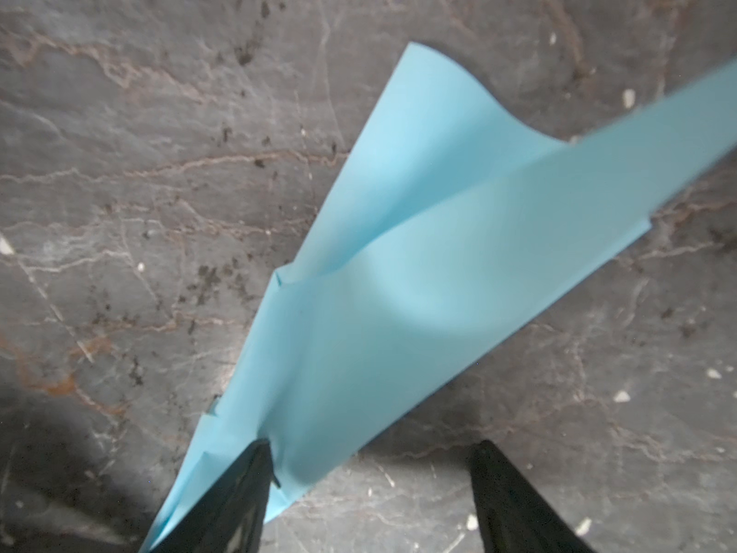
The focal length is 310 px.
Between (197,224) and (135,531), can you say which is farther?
(135,531)

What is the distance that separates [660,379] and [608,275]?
0.036 m

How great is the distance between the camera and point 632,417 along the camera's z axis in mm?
93

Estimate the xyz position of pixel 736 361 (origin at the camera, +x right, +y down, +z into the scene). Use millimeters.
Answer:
(107, 23, 89)

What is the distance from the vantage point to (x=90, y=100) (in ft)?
0.251

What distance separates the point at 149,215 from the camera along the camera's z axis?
0.082m

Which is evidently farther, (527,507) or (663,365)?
(663,365)

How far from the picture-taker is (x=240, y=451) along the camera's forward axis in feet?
0.310

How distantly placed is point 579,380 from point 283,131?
10.5cm

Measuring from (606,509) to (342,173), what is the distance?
0.422 feet

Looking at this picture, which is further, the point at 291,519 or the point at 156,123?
the point at 291,519

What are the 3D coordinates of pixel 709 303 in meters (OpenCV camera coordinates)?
(0.095, 0.007, 0.085)

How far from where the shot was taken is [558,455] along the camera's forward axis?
0.096 m

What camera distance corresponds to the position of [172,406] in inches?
3.67

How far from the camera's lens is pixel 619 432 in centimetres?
9.4

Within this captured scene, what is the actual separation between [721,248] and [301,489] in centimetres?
13.6

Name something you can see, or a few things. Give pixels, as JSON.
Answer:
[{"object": "paper plane", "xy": [426, 287]}]

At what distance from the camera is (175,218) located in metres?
0.082
